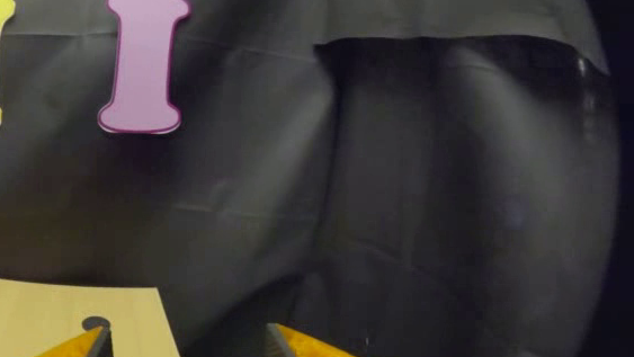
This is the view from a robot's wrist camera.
Distance between the surface at (260, 322) and the surface at (190, 80) please
I need it in centimeters. Leave out the unit.
Answer: 67.5
how far away is the surface at (198, 34) from the surface at (26, 73)
I need it in centimeters. Leave out the unit.
Answer: 34.4
Which is closest to the camera between the surface at (260, 322) and the surface at (219, 38)?
Answer: surface at (219, 38)
Where along the depth axis is the surface at (26, 73), counting from the camera, in centimeters? Leave out the unit.
Answer: 49.9
In this image, which is closer: the surface at (122, 246) or the surface at (315, 137)?
Answer: surface at (122, 246)
What is the distance between the surface at (122, 246) and the surface at (315, 137), measured point to point, in centimeters? Leave out the unit.
Answer: 49.0
